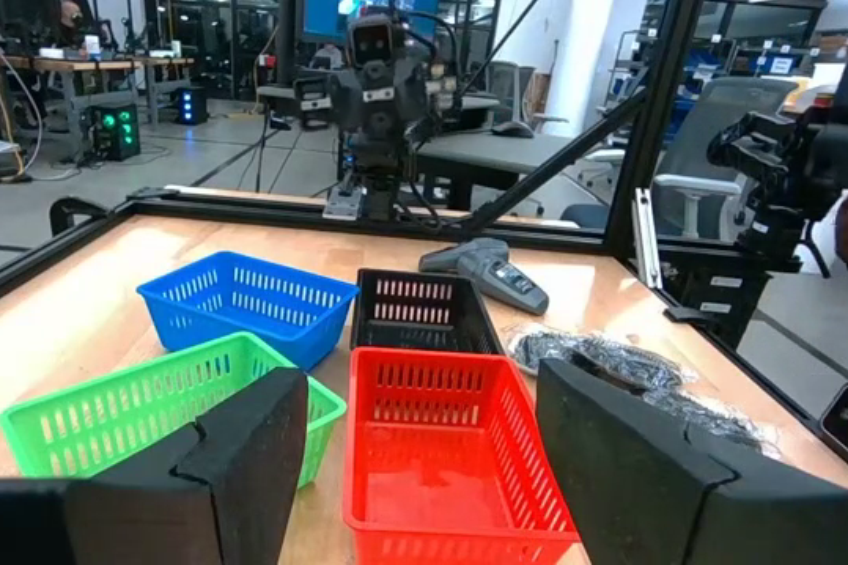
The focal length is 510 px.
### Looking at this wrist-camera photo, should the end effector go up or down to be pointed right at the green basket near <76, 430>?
down

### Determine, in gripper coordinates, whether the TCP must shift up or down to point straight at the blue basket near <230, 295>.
down

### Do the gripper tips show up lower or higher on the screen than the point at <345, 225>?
lower

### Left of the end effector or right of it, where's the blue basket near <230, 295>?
left

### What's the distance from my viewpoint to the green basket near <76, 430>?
approx. 290 millimetres

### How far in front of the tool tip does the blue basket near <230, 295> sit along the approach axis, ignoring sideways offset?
approx. 378 millimetres

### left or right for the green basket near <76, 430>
left

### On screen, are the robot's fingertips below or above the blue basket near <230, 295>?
below

